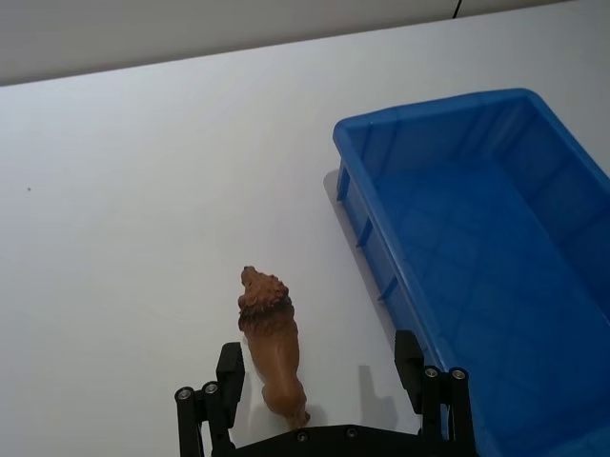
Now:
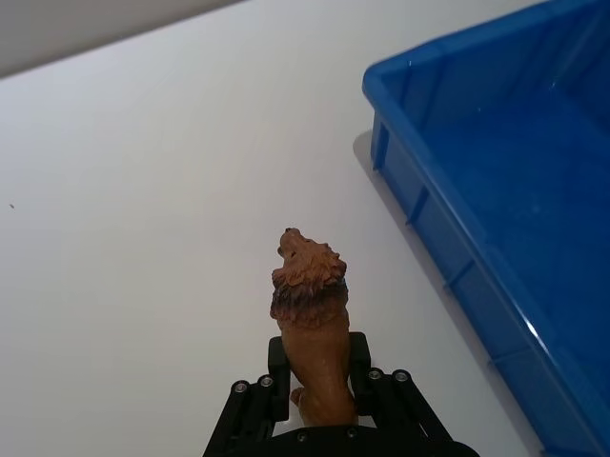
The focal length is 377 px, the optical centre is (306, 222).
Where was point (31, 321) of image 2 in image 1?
[34, 286]
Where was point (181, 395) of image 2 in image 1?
[153, 362]
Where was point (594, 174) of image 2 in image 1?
[508, 228]
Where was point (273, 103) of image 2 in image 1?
[262, 135]
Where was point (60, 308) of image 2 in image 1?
[60, 279]
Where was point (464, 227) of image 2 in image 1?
[390, 249]
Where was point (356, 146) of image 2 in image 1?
[326, 180]
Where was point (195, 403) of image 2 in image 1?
[164, 369]
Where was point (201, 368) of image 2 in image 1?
[173, 342]
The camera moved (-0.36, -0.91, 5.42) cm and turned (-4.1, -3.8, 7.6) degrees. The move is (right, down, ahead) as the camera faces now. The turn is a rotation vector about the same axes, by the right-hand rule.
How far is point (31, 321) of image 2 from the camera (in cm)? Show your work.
Same point in image 1: (34, 286)
Lens distortion: small
Without the rotation = (34, 286) rotated by (4.1, 3.8, -7.6) degrees = (82, 288)
Shift in x = 82 − 31 = 51 px
Pixels from centre = 82 − 306 = -224 px
Depth = (focal length × move right − pixels from centre × move ahead) / shift = (377 × (-0.36) − (-224) × 5.42) / 51 = (-135.72 − (-1214.08)) / 51 = 1078.36 / 51 = 21.1 cm
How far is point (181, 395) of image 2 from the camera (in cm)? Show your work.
Same point in image 1: (153, 362)
Lens distortion: small
Without the rotation = (153, 362) rotated by (4.1, 3.8, -7.6) degrees = (202, 346)
Shift in y = 346 − 395 = -49 px
Pixels from centre = 346 − 222 = 124 px
Depth = (focal length × move down − pixels from centre × move ahead) / shift = (377 × (-0.91) − 124 × 5.42) / (-49) = (-343.07 − 672.08) / (-49) = -1015.15 / (-49) = 20.7 cm
